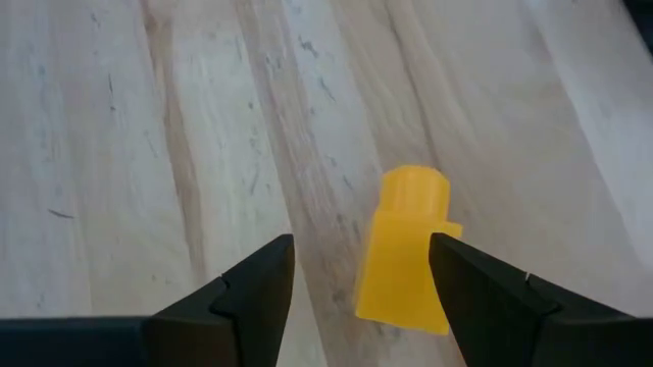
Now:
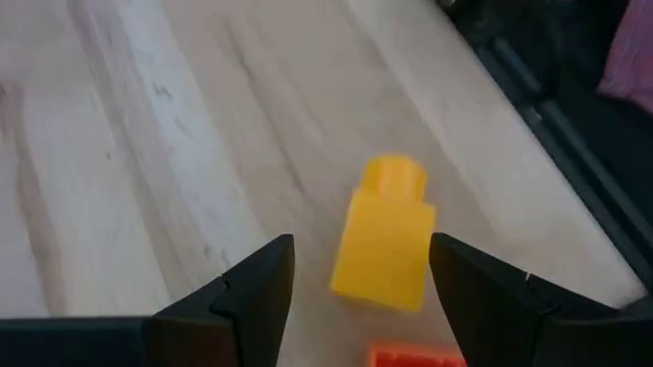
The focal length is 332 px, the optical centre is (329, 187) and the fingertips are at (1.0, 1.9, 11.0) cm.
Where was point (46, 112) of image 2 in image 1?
[193, 50]
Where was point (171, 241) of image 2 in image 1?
[306, 202]
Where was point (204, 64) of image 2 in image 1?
[353, 24]
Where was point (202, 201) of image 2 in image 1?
[339, 167]
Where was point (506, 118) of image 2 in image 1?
out of view
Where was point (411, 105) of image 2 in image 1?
[570, 105]
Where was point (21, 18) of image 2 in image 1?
out of view
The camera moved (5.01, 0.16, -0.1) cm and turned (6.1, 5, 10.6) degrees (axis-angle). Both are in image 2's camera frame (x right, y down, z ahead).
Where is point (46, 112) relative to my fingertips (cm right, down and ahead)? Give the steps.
In image 1: (193, 50)
Lens distortion: small
Without the rotation = (193, 50) rotated by (-6.1, -5, -10.6) degrees = (143, 114)
Disparity in x = 143 - 46 = 97 px
Pixels from centre = 143 - 329 = -186 px
Depth = (focal length × move right - pixels from centre × move ahead) / disparity = (332 × 5.01 - (-186) × (-0.1)) / 97 = (1663.32 - 18.6) / 97 = 1644.72 / 97 = 17.0 cm
Right of the camera ≈ -14.7 cm
Down from the camera ≈ -3.9 cm
From the fingertips = (right, down, depth) - fingertips = (-14.7, -3.9, 17.0) - (1.0, 1.9, 11.0) = (-15.7, -5.8, 6.0) cm
Would closing now pinch that exact spot? no
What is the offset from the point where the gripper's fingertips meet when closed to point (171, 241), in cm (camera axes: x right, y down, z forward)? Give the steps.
In image 1: (306, 202)
Lens distortion: small
Without the rotation = (306, 202) rotated by (-6.1, -5, -10.6) degrees = (283, 245)
Disparity in x = 283 - 171 = 112 px
Pixels from centre = 283 - 329 = -46 px
Depth = (focal length × move right - pixels from centre × move ahead) / disparity = (332 × 5.01 - (-46) × (-0.1)) / 112 = (1663.32 - 4.6) / 112 = 1658.72 / 112 = 14.8 cm
Right of the camera = (x - centre x) × depth / focal length = (171 - 329) × 14.8 / 332 = -7.0 cm
Down from the camera = (y - centre y) × depth / focal length = (241 - 187) × 14.8 / 332 = 2.4 cm
From the fingertips = (right, down, depth) - fingertips = (-7.0, 2.4, 14.8) - (1.0, 1.9, 11.0) = (-8.0, 0.5, 3.8) cm
Would closing now pinch that exact spot? no
